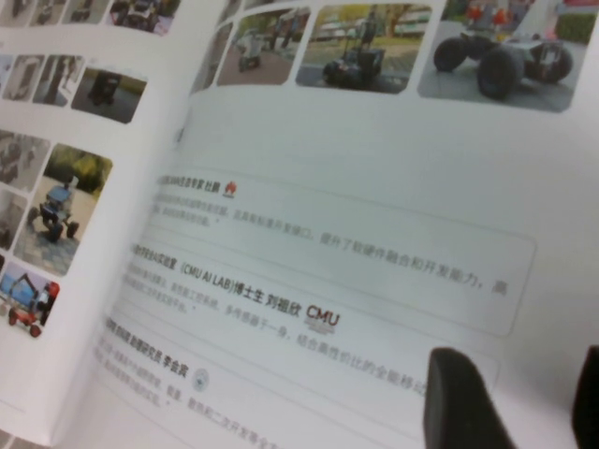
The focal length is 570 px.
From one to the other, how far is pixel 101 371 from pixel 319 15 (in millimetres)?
153

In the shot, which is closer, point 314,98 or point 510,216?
point 510,216

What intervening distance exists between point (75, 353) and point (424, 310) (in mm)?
168

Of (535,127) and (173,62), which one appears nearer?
(535,127)

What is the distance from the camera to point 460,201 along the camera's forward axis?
148 millimetres

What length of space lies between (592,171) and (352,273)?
0.211 feet

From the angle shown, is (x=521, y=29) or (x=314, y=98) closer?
(x=521, y=29)

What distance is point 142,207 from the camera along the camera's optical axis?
24.9 cm

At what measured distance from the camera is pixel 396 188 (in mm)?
158

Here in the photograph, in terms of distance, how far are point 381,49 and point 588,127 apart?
6.4 cm

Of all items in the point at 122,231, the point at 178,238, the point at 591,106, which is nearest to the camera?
the point at 591,106

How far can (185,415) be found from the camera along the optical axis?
0.18m

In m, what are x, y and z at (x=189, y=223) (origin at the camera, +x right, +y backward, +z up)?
(-0.038, -0.202, 0.005)

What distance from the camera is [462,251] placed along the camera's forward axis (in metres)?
0.14

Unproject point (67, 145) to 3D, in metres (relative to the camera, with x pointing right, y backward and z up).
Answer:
(-0.111, -0.276, 0.044)

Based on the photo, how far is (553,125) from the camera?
5.58 inches

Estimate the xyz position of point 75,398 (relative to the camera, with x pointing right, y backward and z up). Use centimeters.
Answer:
(-9.3, -23.9, -6.7)

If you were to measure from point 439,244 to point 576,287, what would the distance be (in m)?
0.03

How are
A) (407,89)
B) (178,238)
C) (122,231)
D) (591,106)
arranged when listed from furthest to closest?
(122,231) > (178,238) > (407,89) > (591,106)

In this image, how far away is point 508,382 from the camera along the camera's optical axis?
0.13 m

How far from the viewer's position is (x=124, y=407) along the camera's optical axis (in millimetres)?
199

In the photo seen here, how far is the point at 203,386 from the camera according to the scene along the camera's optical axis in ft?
0.58
